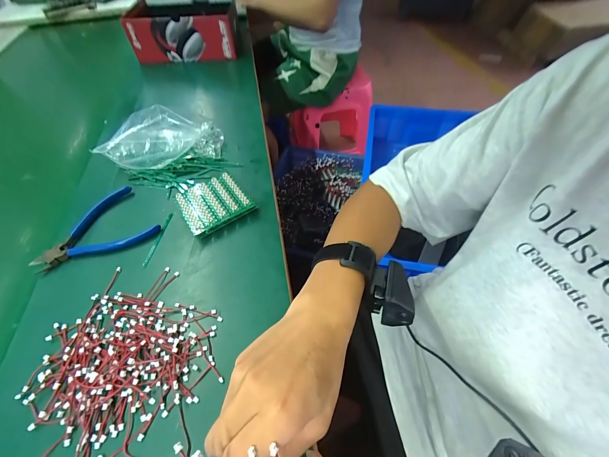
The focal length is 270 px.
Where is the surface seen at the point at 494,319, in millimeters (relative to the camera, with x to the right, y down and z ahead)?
(182, 87, 261)

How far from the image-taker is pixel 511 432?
0.28m

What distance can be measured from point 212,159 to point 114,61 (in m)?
1.08

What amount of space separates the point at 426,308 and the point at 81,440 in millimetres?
371

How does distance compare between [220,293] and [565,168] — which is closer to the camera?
[565,168]

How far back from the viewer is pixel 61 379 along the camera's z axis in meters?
0.26

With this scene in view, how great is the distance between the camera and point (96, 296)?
31.2 centimetres

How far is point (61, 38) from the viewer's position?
3.480 feet

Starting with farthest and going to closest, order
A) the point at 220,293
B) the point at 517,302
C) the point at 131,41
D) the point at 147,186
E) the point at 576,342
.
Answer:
the point at 131,41
the point at 147,186
the point at 220,293
the point at 517,302
the point at 576,342

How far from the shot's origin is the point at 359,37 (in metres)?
1.07

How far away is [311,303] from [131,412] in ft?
0.64

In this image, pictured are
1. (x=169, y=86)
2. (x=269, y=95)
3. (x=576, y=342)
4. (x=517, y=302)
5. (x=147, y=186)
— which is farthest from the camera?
(x=269, y=95)

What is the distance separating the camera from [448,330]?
0.31 metres

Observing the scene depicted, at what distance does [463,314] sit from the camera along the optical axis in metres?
0.29

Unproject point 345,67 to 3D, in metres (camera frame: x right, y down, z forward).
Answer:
(0.156, -0.620, 1.047)

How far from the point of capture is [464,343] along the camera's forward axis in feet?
0.97

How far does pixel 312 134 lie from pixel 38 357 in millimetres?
1230

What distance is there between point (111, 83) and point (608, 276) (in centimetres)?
156.1

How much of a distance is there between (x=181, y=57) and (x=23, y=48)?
88.0 centimetres

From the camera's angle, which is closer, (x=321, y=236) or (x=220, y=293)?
(x=220, y=293)

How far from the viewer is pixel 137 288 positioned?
1.054 ft

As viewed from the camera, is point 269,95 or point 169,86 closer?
point 169,86

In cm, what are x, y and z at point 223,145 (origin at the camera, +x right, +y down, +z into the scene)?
(-14.1, -14.4, 47.5)
